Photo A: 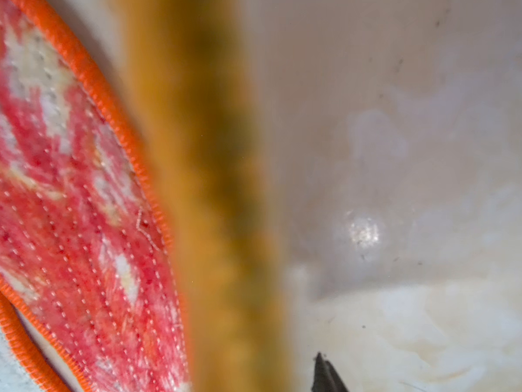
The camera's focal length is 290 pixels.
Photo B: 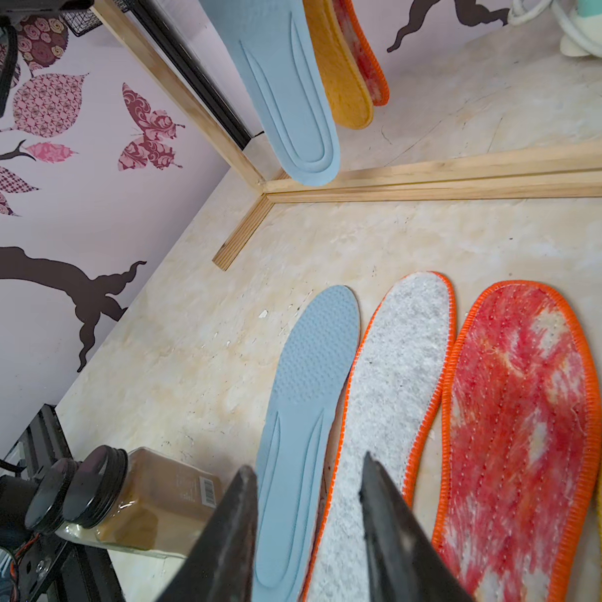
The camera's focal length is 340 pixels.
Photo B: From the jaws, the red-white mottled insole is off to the right as seen in the photo.
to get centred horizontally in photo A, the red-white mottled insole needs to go right.
